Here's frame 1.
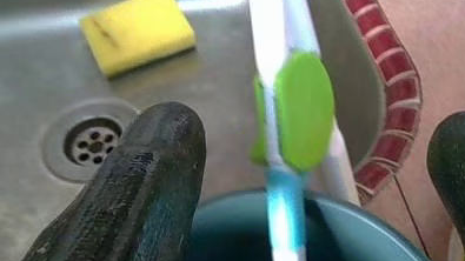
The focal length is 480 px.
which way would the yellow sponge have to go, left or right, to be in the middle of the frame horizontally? right
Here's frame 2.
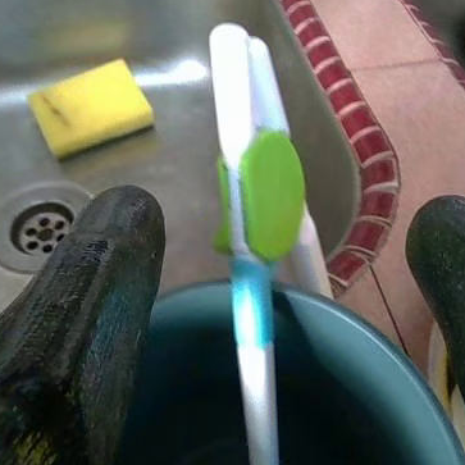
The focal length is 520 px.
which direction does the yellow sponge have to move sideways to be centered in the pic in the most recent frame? right
